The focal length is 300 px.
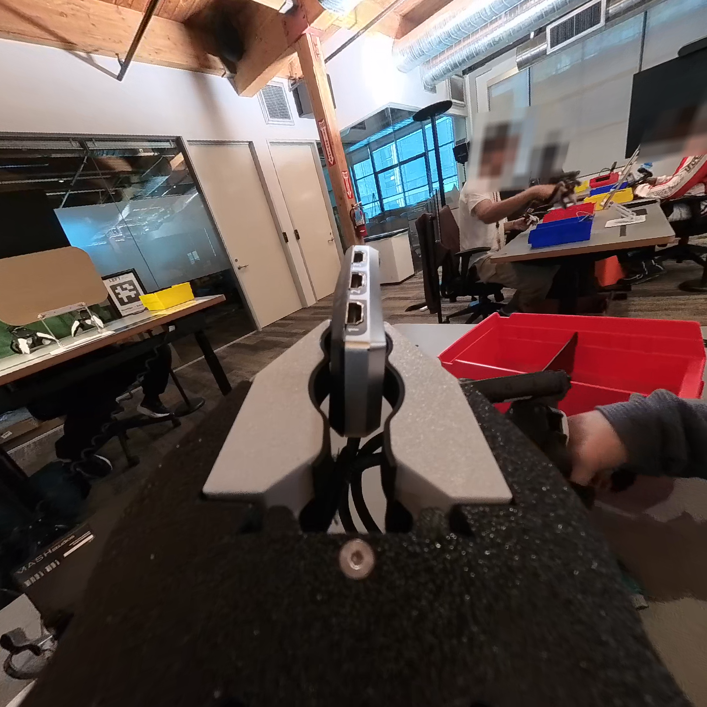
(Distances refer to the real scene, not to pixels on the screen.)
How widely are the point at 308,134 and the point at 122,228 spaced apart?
3142 millimetres

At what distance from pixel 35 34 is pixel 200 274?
2203mm

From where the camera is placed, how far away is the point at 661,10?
4066 millimetres

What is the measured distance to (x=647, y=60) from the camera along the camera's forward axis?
433.2 cm

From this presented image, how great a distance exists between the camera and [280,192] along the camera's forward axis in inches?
174.66

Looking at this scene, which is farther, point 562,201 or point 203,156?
point 203,156

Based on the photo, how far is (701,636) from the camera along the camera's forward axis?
221mm

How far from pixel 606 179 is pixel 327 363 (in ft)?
14.413

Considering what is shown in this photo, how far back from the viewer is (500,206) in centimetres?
178.7

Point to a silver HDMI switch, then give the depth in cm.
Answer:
[357,367], 9.5 cm

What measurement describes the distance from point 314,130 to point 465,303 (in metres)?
3.903

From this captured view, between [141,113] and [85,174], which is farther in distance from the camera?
[141,113]

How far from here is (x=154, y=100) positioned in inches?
125.20

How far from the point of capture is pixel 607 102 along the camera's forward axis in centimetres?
471.2

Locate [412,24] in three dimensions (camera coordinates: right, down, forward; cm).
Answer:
(85.0, -473.4, 426.8)

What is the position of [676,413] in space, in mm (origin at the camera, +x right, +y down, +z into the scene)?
(286, 53, 263)

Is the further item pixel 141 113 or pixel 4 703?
pixel 141 113

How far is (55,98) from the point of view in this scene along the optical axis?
103.89 inches

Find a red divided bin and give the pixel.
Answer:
(573, 355)
